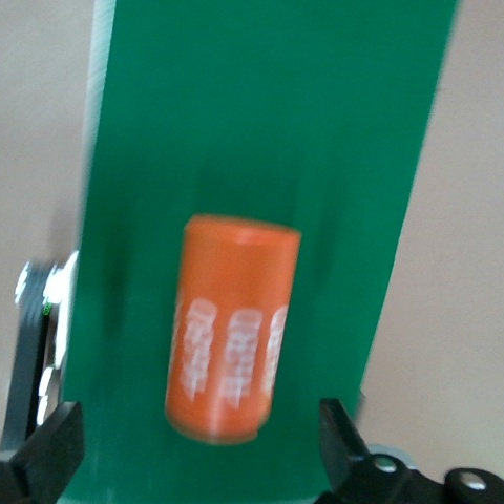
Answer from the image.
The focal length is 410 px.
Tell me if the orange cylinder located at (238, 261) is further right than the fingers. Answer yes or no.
Yes
